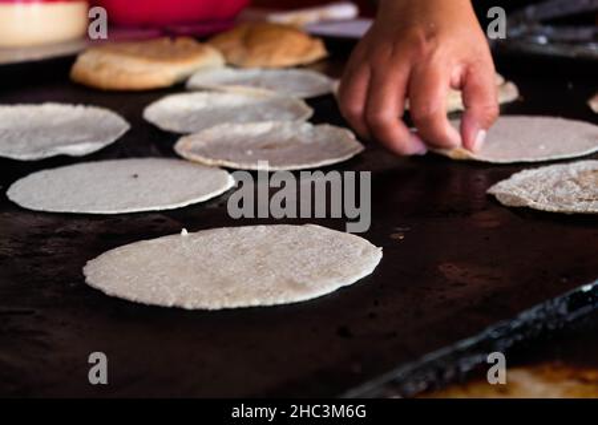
Question: What's the end-to-end length of the uncooked tortilla dough disc seen at column 233, row 267?
Answer: 15.0 cm

